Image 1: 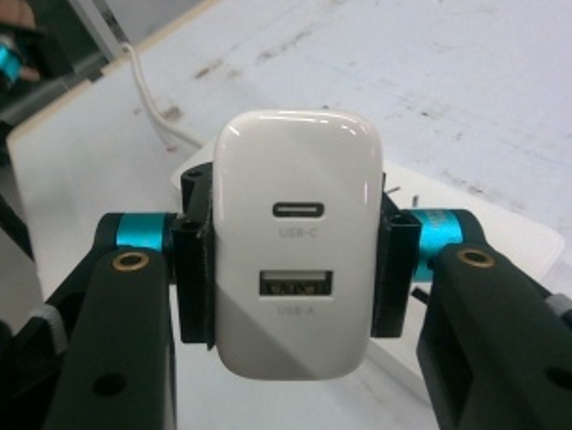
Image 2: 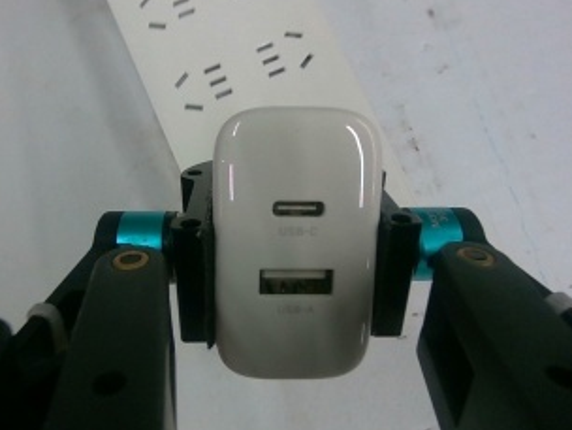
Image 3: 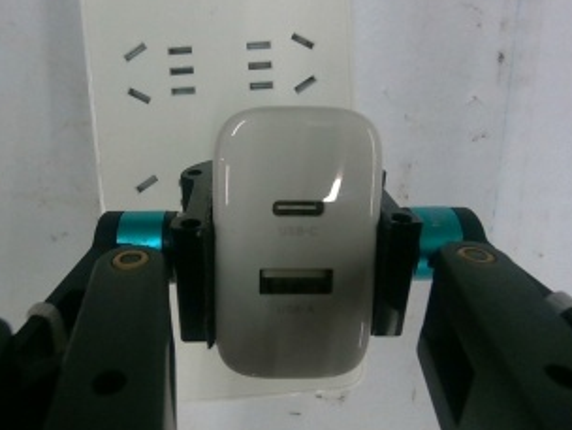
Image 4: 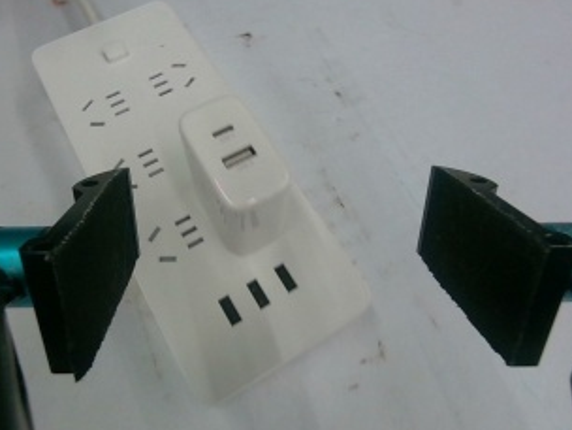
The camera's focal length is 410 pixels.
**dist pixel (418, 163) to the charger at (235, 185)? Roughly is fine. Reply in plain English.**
A straight line from pixel (418, 163) to the charger at (235, 185) would be 14 cm long.

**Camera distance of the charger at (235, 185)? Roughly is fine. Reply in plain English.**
The camera depth at the charger at (235, 185) is 14 cm.

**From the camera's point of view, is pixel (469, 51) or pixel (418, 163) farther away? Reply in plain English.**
In this photo, of pixel (418, 163) and pixel (469, 51), the more distant one is pixel (469, 51).

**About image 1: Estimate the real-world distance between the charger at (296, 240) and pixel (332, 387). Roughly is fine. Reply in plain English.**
A string stretched from the charger at (296, 240) to pixel (332, 387) would measure 14 cm.

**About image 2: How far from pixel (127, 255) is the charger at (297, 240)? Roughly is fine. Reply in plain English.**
The 3D distance between the charger at (297, 240) and pixel (127, 255) comes to 4 cm.

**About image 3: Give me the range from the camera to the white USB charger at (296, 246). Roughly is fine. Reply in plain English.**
The estimated depth of the white USB charger at (296, 246) from the camera is 9 cm.

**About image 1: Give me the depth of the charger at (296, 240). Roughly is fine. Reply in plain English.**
From where the picture was taken, the charger at (296, 240) is about 8 cm away.

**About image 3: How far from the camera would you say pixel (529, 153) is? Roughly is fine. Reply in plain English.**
The distance from the camera to pixel (529, 153) comes out to 18 cm.

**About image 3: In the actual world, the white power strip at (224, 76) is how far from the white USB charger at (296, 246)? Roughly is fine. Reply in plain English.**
The 3D distance between the white power strip at (224, 76) and the white USB charger at (296, 246) comes to 7 cm.

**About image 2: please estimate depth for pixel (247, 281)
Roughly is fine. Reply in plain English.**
The picture puts pixel (247, 281) at a depth of 9 cm.

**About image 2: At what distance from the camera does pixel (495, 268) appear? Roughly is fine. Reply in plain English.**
Pixel (495, 268) sits 7 cm from the camera.

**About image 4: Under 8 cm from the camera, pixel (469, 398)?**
no

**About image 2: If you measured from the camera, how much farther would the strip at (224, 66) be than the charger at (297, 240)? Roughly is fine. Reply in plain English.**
The difference in camera distance, the strip at (224, 66) minus the charger at (297, 240), is 9 cm.

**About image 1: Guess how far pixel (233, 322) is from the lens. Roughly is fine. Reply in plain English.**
Measured from the camera, pixel (233, 322) is 9 cm away.

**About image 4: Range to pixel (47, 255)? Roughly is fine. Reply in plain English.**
The camera depth at pixel (47, 255) is 7 cm.

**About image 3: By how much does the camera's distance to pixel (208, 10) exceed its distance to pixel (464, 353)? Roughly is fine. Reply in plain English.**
The depth of pixel (208, 10) exceeds that of pixel (464, 353) by 6 cm.

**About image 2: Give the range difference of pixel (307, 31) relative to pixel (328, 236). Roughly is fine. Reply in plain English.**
The range offset of pixel (307, 31) beyond pixel (328, 236) is 10 cm.

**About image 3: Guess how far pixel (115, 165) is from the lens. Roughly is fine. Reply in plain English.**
Pixel (115, 165) has a depth from the camera of 13 cm.

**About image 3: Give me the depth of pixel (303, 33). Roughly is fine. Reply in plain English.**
The distance from the camera to pixel (303, 33) is 13 cm.

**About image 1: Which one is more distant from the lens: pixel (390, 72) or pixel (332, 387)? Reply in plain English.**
Out of pixel (390, 72) and pixel (332, 387), the one further from the camera is pixel (390, 72).

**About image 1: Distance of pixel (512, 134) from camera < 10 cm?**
no

